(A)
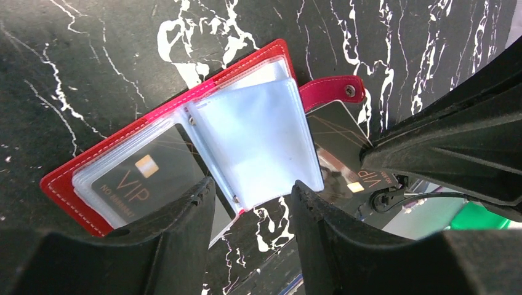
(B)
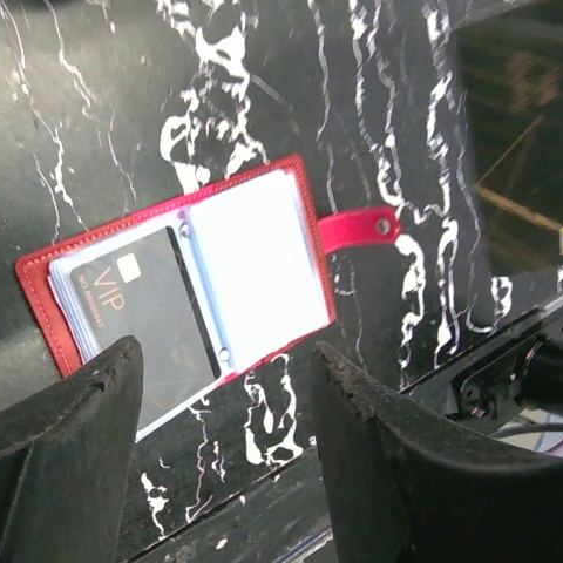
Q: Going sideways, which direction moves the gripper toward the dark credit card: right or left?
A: left
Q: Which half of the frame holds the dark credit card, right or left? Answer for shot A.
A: right
